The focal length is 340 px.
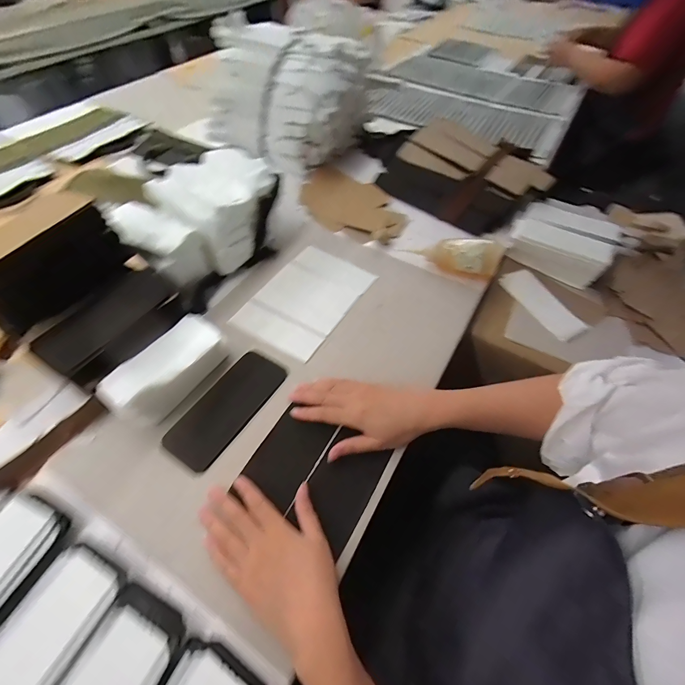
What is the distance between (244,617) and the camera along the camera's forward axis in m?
0.326

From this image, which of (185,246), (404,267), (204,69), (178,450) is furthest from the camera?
(204,69)

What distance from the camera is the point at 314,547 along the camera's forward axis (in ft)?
1.126

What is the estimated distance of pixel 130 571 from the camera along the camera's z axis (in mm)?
343

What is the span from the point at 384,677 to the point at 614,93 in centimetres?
154.7

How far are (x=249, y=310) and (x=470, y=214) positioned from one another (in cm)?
47.6

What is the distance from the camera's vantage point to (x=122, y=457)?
1.339 ft

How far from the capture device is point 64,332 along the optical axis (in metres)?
0.416

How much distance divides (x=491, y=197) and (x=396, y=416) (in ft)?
1.607

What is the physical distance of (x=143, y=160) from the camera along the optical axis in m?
0.768

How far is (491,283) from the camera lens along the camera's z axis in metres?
0.588

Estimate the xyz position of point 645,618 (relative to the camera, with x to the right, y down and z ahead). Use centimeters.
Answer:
(17.3, 15.8, 19.5)

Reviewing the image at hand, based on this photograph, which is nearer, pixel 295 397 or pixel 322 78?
pixel 295 397

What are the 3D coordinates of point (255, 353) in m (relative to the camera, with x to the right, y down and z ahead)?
(-0.128, 0.017, 0.503)

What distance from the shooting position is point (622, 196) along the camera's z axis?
46.46 inches

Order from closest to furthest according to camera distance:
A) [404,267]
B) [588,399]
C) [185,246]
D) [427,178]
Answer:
[588,399] → [185,246] → [404,267] → [427,178]

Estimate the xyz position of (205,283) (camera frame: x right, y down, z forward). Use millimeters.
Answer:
(-226, -98, 563)

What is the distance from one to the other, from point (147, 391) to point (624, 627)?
0.464 metres

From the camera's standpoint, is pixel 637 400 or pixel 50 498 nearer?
pixel 637 400

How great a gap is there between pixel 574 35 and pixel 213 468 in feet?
5.059

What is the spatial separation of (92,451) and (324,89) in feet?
2.371

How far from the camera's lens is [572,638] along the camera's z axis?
0.213 meters

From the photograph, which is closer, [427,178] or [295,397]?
[295,397]
